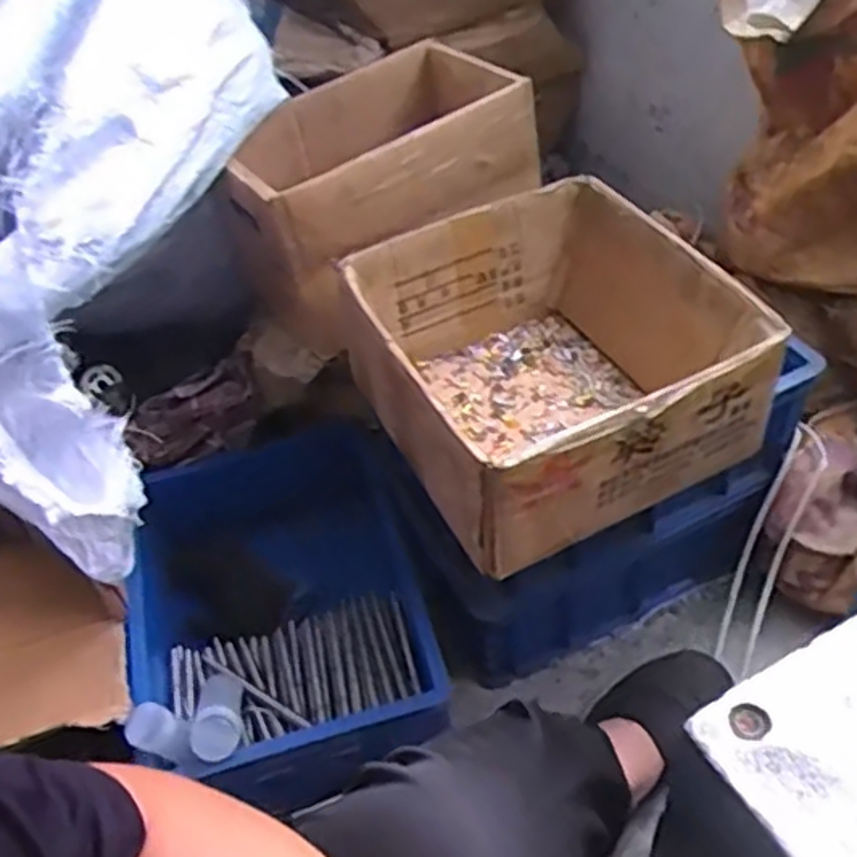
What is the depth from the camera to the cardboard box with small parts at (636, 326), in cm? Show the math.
Opposite edges: (420, 483), (774, 311)
Physical size across the view ≈ 35.7 cm
Apparent size = √((774 - 420)² + (483 - 311)²) = 394 px
Focal length ≈ 910 px
Distance from the camera = focal length · physical size / apparent size = 910 · 35.7 / 394 = 82.5 cm
